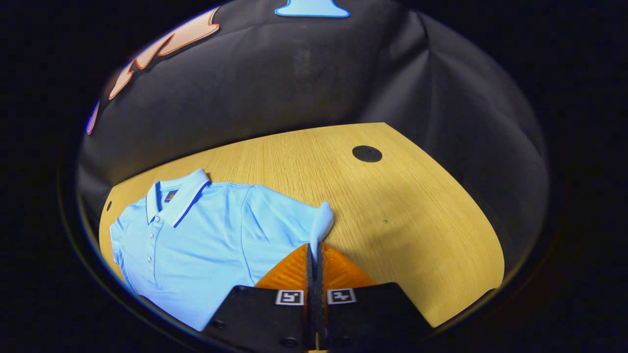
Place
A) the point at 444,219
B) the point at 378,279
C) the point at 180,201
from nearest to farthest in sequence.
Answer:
the point at 378,279 < the point at 444,219 < the point at 180,201

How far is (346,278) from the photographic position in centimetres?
8.1

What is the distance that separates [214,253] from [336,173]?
0.197m

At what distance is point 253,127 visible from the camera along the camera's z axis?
1.007 ft

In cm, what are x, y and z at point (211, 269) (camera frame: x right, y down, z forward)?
(-10.9, 10.8, 11.4)

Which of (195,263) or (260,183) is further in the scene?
(260,183)

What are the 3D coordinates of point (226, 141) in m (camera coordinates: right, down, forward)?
(-0.198, -0.099, 0.305)

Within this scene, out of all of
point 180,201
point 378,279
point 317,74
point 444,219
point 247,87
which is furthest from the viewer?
point 317,74

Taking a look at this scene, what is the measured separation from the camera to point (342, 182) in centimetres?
20.7

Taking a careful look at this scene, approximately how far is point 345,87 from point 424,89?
0.320 meters

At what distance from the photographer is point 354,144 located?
0.278 metres

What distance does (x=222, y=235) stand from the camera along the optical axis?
148 mm

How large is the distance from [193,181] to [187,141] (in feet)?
0.466

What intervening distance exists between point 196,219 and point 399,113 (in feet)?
1.876

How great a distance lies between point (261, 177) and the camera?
0.718ft

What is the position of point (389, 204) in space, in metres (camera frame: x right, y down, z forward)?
(0.091, 0.034, 0.173)

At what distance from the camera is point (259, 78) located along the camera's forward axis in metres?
0.229

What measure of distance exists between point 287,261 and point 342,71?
39.1 cm

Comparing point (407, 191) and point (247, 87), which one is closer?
point (407, 191)

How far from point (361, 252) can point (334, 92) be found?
35.1 cm

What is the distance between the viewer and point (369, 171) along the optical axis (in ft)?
0.721

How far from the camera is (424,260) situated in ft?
0.370
